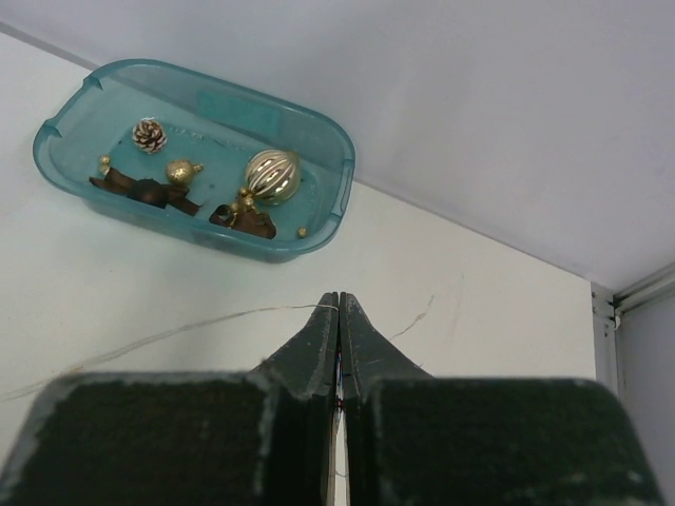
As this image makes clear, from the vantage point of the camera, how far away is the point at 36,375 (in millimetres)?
416

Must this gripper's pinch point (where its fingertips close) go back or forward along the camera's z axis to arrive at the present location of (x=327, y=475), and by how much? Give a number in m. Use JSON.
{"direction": "back", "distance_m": 0.077}

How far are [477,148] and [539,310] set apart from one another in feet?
0.86

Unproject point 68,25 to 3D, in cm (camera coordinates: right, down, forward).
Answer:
(-42.0, -35.2, 62.4)

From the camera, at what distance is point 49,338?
436mm

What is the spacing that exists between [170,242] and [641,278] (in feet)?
2.36

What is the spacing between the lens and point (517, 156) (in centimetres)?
56.0

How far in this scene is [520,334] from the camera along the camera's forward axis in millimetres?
590

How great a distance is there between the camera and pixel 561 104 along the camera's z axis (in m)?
0.49

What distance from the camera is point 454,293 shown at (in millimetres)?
598

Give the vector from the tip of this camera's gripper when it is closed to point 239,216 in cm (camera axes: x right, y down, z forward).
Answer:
(-13.0, -6.7, 38.1)

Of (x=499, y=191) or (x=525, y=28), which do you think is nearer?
(x=525, y=28)

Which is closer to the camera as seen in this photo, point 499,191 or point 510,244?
point 499,191

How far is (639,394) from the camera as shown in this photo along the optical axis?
610 millimetres

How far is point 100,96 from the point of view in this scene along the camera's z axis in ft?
1.80

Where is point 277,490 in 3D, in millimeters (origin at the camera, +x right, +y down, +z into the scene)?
(-6, 24, 41)

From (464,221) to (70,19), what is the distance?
682 mm

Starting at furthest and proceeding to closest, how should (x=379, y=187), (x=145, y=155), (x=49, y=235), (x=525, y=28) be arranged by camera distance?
(x=379, y=187) → (x=145, y=155) → (x=49, y=235) → (x=525, y=28)

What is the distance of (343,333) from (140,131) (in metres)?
0.57

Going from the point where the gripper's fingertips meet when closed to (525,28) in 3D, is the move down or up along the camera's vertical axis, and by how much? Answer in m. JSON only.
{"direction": "up", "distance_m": 0.261}

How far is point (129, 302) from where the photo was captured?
0.48 metres

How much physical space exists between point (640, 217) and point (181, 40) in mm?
695

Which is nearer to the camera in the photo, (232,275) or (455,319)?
(232,275)

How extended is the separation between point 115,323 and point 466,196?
1.681 ft

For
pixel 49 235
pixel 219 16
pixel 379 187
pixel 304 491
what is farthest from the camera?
pixel 379 187

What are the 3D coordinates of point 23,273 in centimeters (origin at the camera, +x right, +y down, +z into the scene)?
(-36.3, 2.0, 46.5)

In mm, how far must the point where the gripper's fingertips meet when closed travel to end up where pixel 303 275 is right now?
406
